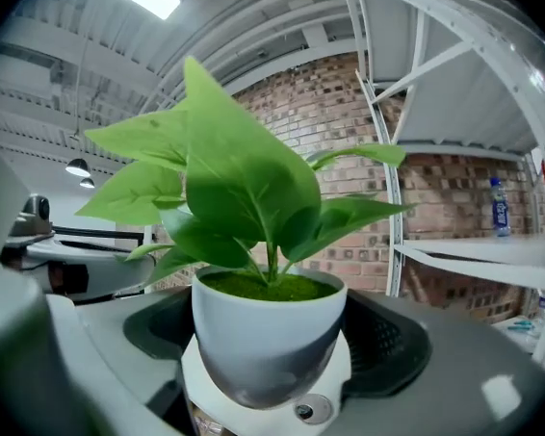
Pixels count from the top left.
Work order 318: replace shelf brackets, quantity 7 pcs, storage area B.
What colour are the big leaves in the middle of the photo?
Green
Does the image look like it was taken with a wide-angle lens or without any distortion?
Wide-angle, with curved distortion
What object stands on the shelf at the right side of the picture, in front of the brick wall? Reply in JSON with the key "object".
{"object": "bottle"}
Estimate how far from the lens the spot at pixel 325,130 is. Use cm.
Somewhere near 70 cm.
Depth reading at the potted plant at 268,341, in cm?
Somewhere near 5 cm.
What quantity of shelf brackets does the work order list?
The work order lists 7 pcs of shelf brackets.
